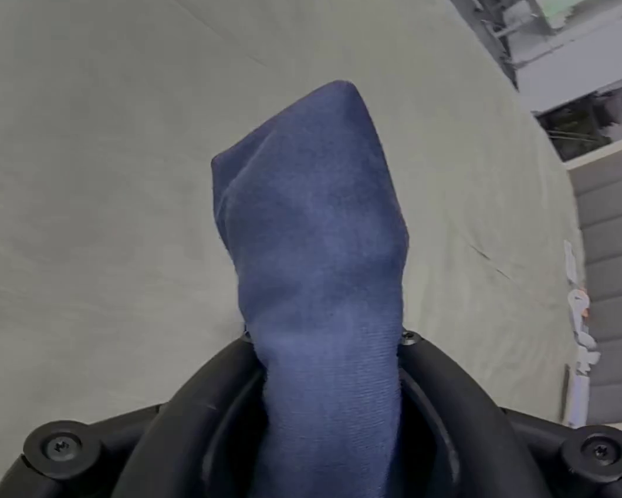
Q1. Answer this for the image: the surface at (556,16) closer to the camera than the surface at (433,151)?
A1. No.

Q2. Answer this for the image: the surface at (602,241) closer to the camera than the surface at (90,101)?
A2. No.

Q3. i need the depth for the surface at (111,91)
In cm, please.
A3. 19.3

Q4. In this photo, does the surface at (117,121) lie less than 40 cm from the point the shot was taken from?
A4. Yes.

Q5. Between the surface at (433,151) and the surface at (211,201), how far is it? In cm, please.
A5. 34.1

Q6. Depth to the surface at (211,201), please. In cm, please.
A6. 23.5

